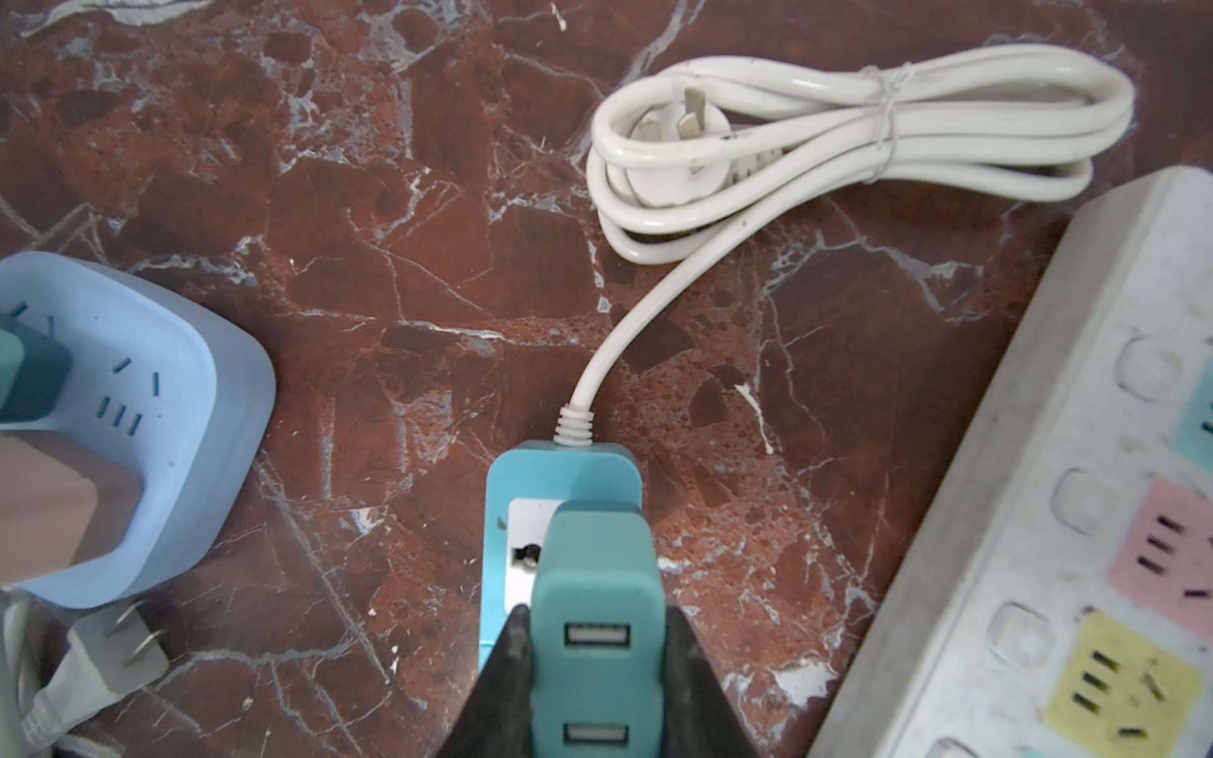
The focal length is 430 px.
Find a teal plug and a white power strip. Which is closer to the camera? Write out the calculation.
Teal plug: at (600, 595), depth ≈ 8.0 cm
White power strip: at (1038, 643), depth ≈ 12.5 cm
Compare the depths: 8.0 < 12.5
Closer: teal plug
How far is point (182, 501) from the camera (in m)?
0.143
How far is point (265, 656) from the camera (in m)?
0.165
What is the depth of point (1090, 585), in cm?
12.6
